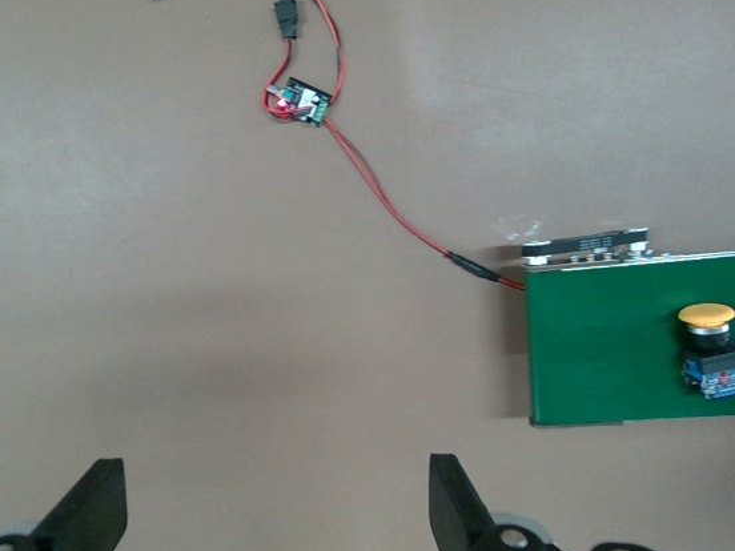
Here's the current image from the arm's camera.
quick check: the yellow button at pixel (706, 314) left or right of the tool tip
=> right
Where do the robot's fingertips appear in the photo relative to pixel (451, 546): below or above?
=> above
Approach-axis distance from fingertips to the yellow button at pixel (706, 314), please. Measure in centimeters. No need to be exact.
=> 28
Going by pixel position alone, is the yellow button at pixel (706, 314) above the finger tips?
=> yes
